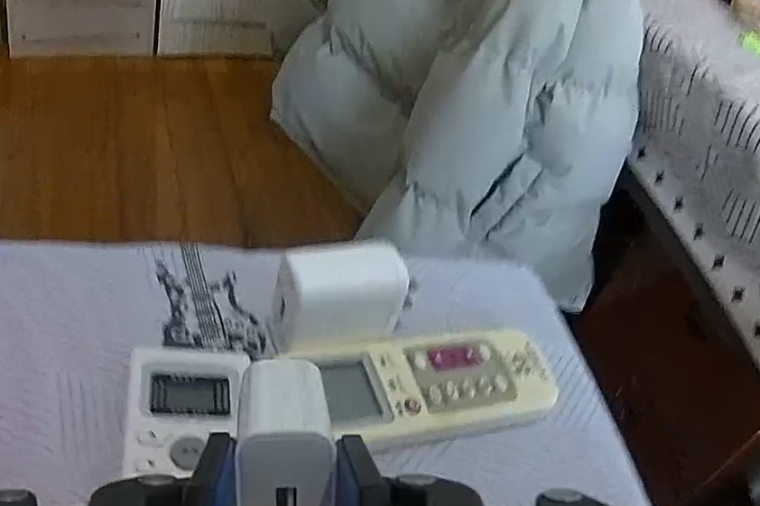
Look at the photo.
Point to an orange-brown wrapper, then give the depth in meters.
I can't see the orange-brown wrapper here.

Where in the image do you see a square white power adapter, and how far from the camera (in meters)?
(340,290), 0.300 meters

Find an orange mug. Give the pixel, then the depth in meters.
This image doesn't seem to have an orange mug in it.

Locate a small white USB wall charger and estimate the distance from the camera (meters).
(283,475), 0.133 meters

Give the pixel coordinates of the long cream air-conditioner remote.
(453,376)

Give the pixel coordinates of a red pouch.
The camera can't see the red pouch from here.

